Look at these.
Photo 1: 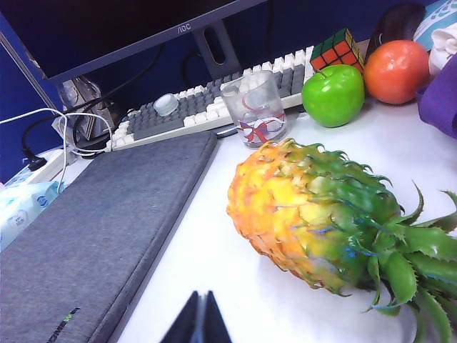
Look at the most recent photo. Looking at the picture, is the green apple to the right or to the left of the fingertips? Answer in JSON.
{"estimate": "right"}
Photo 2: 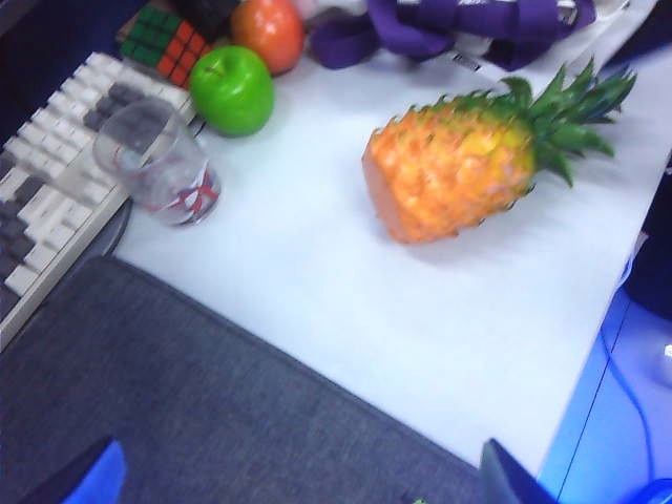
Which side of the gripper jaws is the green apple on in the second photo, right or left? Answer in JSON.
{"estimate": "left"}
